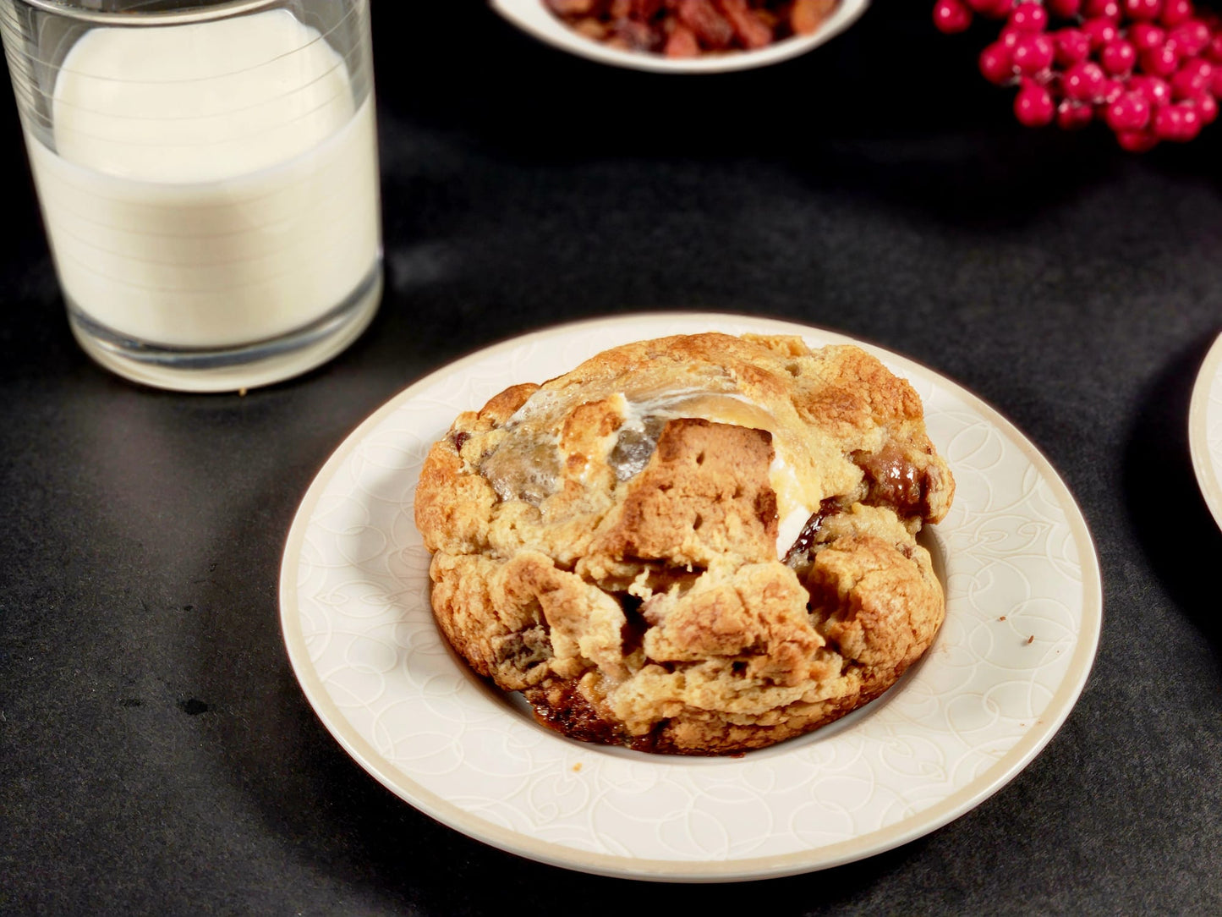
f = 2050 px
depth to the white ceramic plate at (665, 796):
38.5 centimeters
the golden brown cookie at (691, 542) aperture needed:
10.2 centimeters
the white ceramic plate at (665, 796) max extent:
15.7 centimeters
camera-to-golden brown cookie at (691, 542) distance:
39.5 centimeters
